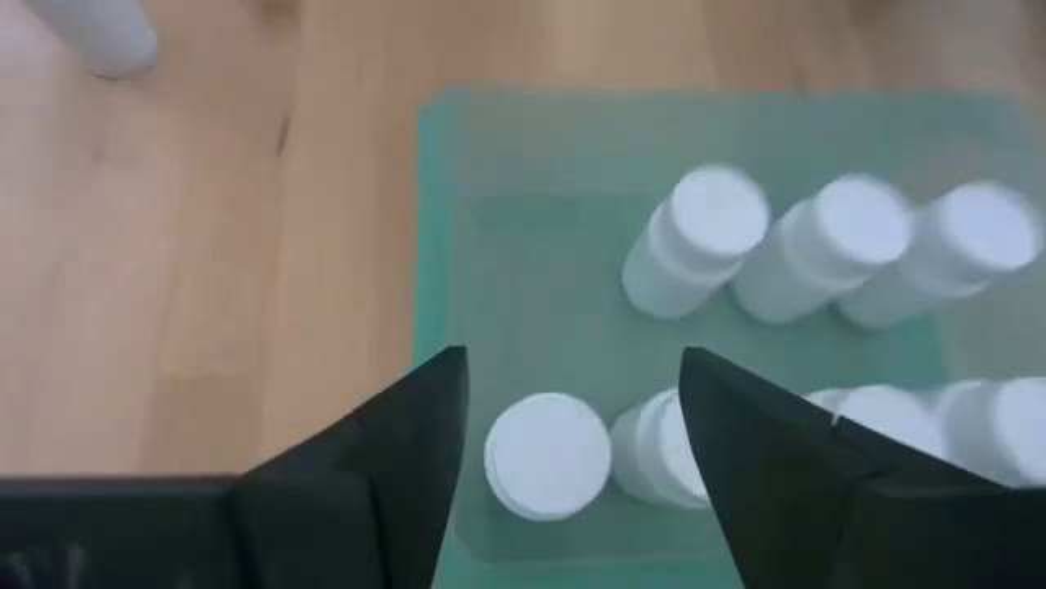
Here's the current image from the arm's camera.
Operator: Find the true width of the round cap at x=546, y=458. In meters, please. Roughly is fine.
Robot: approximately 0.04 meters
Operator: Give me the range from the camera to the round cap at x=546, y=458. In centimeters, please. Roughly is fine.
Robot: approximately 16 centimeters
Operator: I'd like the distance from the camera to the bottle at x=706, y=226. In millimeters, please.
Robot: approximately 188 millimeters
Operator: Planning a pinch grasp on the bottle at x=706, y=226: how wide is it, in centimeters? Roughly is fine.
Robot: approximately 4 centimeters
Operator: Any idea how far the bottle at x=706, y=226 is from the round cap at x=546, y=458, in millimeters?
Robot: approximately 98 millimeters
